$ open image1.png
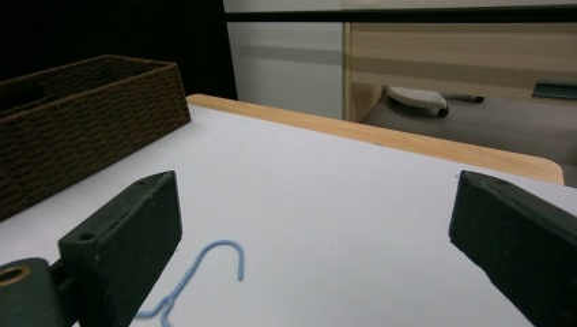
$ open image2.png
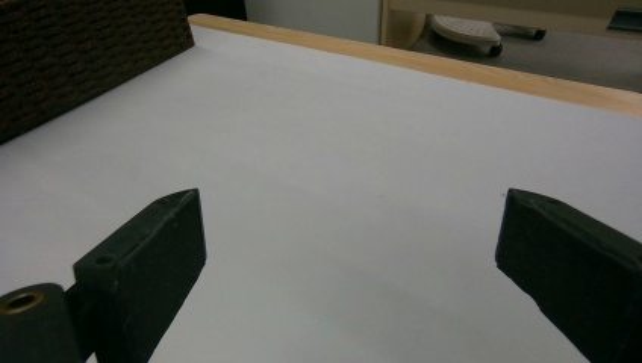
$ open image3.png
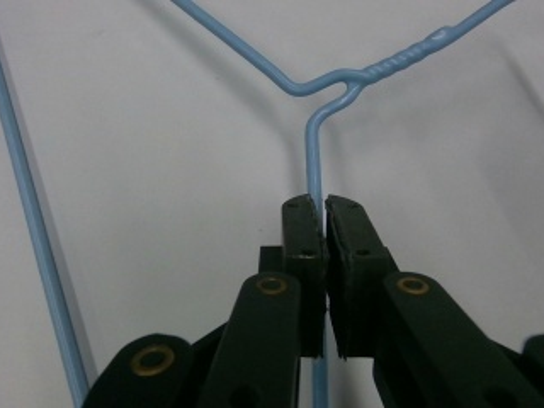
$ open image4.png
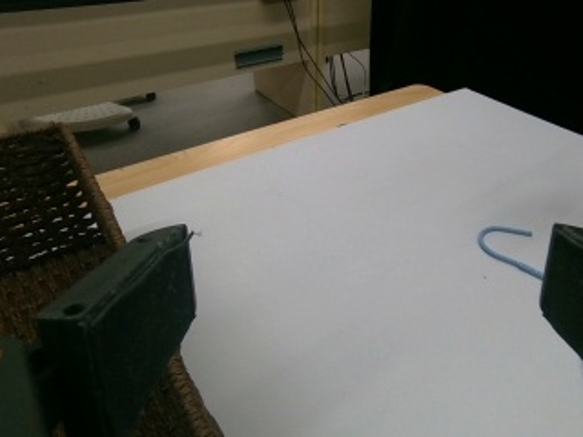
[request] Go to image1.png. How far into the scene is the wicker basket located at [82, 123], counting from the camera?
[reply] 443 mm
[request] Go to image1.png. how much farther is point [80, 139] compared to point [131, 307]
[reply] 379 mm
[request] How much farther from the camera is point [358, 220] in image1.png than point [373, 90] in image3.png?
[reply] 197 mm
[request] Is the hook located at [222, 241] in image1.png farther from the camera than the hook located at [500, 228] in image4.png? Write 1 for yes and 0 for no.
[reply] 0
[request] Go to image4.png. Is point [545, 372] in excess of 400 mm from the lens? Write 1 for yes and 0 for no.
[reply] 0
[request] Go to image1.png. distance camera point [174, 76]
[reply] 554 mm
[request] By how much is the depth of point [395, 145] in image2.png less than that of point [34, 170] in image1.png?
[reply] 91 mm
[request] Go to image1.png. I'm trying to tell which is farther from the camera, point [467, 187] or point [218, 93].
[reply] Point [218, 93]
